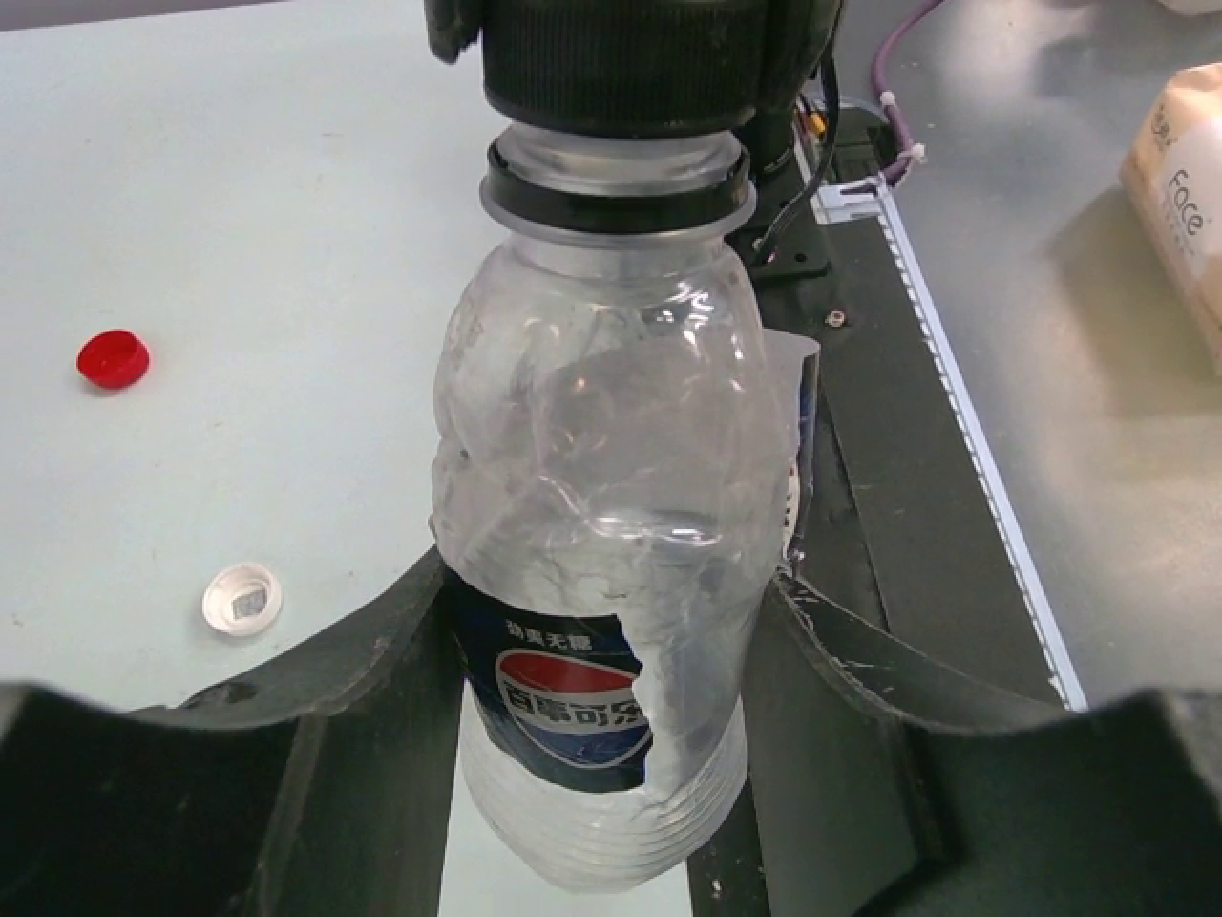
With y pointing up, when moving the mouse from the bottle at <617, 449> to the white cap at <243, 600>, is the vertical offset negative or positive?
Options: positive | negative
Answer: negative
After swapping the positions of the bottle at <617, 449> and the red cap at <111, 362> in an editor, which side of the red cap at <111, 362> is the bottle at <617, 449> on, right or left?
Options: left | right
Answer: left
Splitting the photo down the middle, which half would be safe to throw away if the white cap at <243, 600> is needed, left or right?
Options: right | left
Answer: right
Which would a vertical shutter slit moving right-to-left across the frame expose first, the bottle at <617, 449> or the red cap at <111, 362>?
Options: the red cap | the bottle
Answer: the bottle
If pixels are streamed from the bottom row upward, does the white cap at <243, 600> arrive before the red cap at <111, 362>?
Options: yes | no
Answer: yes
